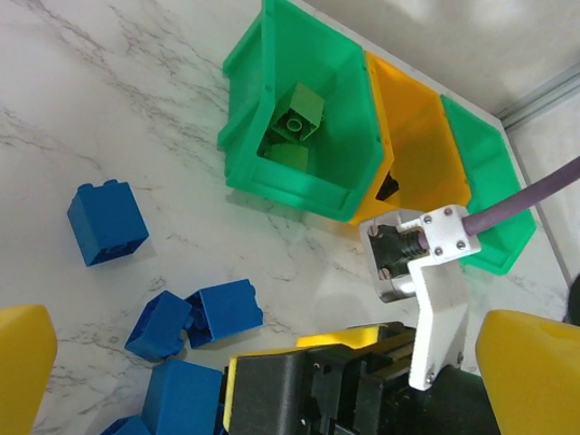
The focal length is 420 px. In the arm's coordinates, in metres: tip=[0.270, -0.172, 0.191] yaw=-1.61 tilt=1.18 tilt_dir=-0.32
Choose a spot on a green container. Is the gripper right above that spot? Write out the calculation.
Green container: pixel (288, 48)
Where the gripper would land: (73, 406)
Gap right in the image ≈ 0.109 m
Gap up in the image ≈ 0.320 m
Image right, in the arm's axes = (cos(yaw), sin(yaw)) = (cos(-1.61), sin(-1.61)) = (-0.039, -0.999)
Image up, in the arm's axes = (-sin(yaw), cos(yaw)) = (0.999, -0.039)
Move = gap right * image right + gap up * image up = 0.109 * (-0.039, -0.999) + 0.320 * (0.999, -0.039) = (0.315, -0.121) m
New position = tip + move = (0.270, -0.172) + (0.315, -0.121) = (0.585, -0.293) m
Length of the move = sqrt(0.315^2 + (-0.121)^2) = 0.337 m
Lined up (within 0.02 m)? 0.337 >= 0.02, so no
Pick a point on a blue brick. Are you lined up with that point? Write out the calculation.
Blue brick: pixel (104, 213)
Where the gripper would land: (73, 406)
Gap right in the image ≈ -0.015 m (measured parallel to the ground, though from here the point appears right of the landing spot)
Gap up in the image ≈ 0.098 m
Image right, in the arm's axes = (cos(yaw), sin(yaw)) = (cos(-1.61), sin(-1.61)) = (-0.039, -0.999)
Image up, in the arm's axes = (-sin(yaw), cos(yaw)) = (0.999, -0.039)
Move = gap right * image right + gap up * image up = -0.015 * (-0.039, -0.999) + 0.098 * (0.999, -0.039) = (0.098, 0.011) m
New position = tip + move = (0.270, -0.172) + (0.098, 0.011) = (0.368, -0.161) m
Length of the move = sqrt(0.098^2 + 0.011^2) = 0.099 m
Lined up (within 0.02 m)? 0.099 >= 0.02, so no
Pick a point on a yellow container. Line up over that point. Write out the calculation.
Yellow container: pixel (422, 159)
Where the gripper would land: (73, 406)
Gap right in the image ≈ 0.295 m
Gap up in the image ≈ 0.269 m
Image right, in the arm's axes = (cos(yaw), sin(yaw)) = (cos(-1.61), sin(-1.61)) = (-0.039, -0.999)
Image up, in the arm's axes = (-sin(yaw), cos(yaw)) = (0.999, -0.039)
Move = gap right * image right + gap up * image up = 0.295 * (-0.039, -0.999) + 0.269 * (0.999, -0.039) = (0.257, -0.305) m
New position = tip + move = (0.270, -0.172) + (0.257, -0.305) = (0.527, -0.477) m
Length of the move = sqrt(0.257^2 + (-0.305)^2) = 0.399 m
Lined up before moving (within 0.02 m)? 0.399 >= 0.02, so no
